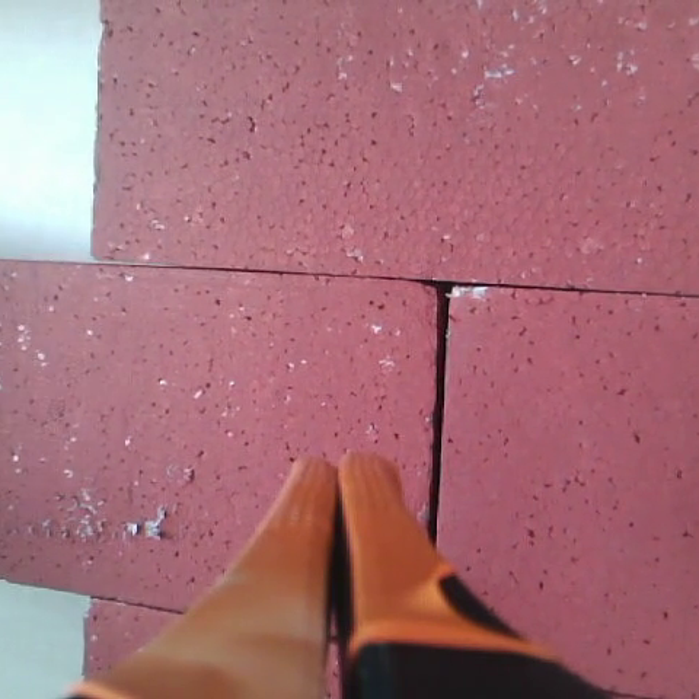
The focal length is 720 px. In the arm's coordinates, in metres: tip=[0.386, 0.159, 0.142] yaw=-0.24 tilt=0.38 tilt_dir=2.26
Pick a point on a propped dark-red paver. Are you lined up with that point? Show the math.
Propped dark-red paver: pixel (95, 425)
Going straight down, the gripper lands at: (445, 377)
Error right in the image ≈ -0.126 m
Error up in the image ≈ -0.027 m
Image right, in the arm's axes = (cos(yaw), sin(yaw)) = (cos(-0.24), sin(-0.24)) = (0.971, -0.238)
Image up, in the arm's axes = (-sin(yaw), cos(yaw)) = (0.238, 0.971)
Move = error right · image right + error up · image up = -0.126 · (0.971, -0.238) + (-0.027) · (0.238, 0.971) = (-0.129, 0.004) m
Target = tip + move = (0.386, 0.159) + (-0.129, 0.004) = (0.257, 0.163) m
Distance to move = √((-0.129)² + 0.004²) = 0.129 m
Lined up (within 0.02 m)? 0.129 ≥ 0.02, so no
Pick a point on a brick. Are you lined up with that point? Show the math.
Brick: pixel (626, 476)
Going straight down, the gripper lands at: (445, 377)
Error right in the image ≈ 0.054 m
Error up in the image ≈ -0.025 m
Image right, in the arm's axes = (cos(yaw), sin(yaw)) = (cos(-0.24), sin(-0.24)) = (0.971, -0.238)
Image up, in the arm's axes = (-sin(yaw), cos(yaw)) = (0.238, 0.971)
Move = error right · image right + error up · image up = 0.054 · (0.971, -0.238) + (-0.025) · (0.238, 0.971) = (0.046, -0.037) m
Target = tip + move = (0.386, 0.159) + (0.046, -0.037) = (0.432, 0.122) m
Distance to move = √(0.046² + (-0.037)²) = 0.059 m
Lined up (within 0.02 m)? 0.059 ≥ 0.02, so no
